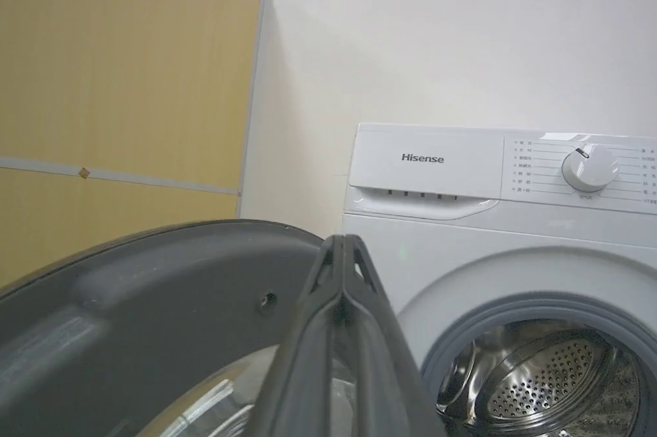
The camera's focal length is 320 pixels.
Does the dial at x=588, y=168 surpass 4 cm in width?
yes
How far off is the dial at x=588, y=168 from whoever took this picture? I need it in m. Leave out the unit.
0.373
